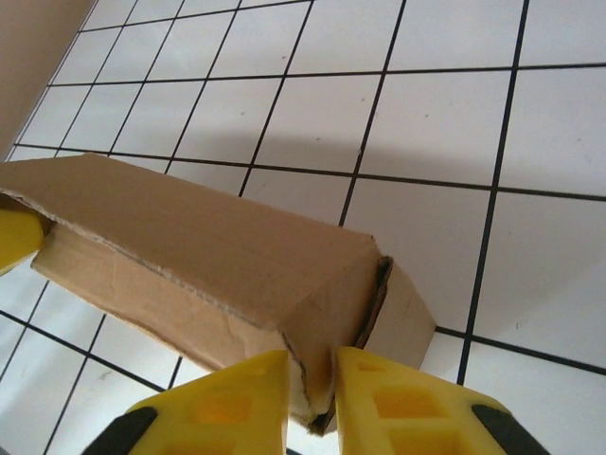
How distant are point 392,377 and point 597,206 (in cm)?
22.4

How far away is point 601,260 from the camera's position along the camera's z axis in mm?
213

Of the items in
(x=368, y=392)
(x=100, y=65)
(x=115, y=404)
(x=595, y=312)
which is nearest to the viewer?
(x=368, y=392)

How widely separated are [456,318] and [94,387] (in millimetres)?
297

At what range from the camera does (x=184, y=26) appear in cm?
46.5

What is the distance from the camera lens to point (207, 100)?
0.396 metres

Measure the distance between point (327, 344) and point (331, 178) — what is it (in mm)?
223

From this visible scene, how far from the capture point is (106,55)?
0.513 m

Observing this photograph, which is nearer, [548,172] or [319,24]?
[548,172]

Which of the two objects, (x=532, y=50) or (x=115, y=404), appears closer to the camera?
(x=532, y=50)

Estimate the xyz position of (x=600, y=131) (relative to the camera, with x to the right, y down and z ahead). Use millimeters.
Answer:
(191, -64, 238)

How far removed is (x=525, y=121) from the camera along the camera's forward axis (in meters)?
0.258

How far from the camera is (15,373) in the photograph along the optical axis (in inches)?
14.09

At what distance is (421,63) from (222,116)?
19.4 cm

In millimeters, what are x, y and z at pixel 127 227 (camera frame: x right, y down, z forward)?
(-54, -1, 114)

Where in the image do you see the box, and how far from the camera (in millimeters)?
(209, 256), 99 millimeters

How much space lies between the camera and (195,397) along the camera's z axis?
0.069 meters

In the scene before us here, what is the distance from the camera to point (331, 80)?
34.0 centimetres
